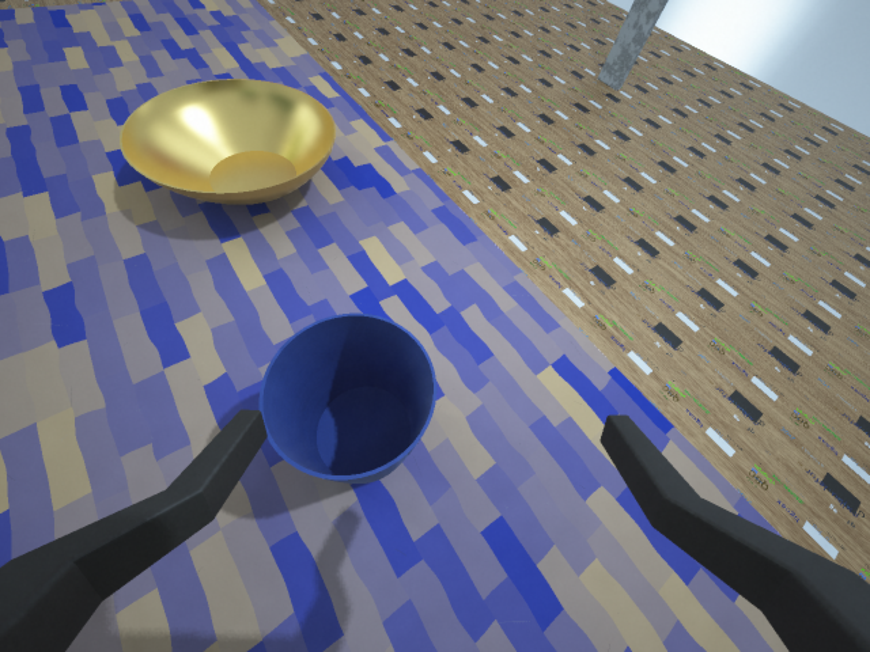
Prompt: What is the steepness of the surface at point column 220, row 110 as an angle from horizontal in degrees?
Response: 47

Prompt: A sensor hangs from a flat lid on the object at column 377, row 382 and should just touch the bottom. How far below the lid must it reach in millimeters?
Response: 85

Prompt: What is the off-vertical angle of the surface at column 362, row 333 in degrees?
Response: 3

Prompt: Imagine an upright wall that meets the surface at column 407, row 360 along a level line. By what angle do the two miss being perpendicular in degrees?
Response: 87

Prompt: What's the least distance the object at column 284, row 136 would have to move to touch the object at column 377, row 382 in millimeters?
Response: 154

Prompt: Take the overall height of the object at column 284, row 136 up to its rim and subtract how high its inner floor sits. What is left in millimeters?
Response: 45

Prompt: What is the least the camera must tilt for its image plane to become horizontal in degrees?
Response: 31

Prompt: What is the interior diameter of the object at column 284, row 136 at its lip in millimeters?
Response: 163

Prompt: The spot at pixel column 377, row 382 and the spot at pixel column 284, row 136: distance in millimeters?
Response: 283

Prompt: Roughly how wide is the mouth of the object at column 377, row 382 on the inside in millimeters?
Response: 71

